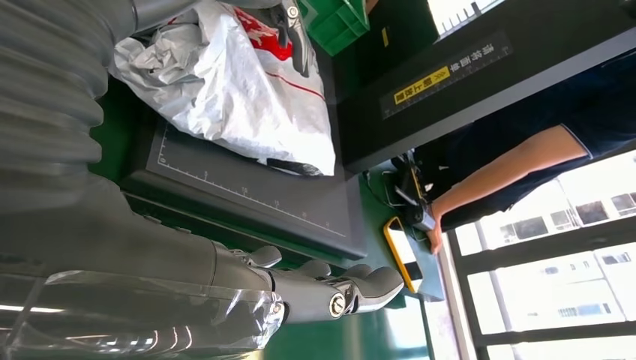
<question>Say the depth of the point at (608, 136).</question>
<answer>36.5 in.</answer>
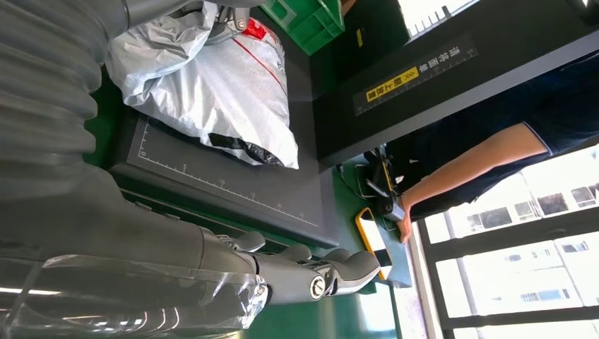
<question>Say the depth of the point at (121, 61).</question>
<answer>12.4 in.</answer>
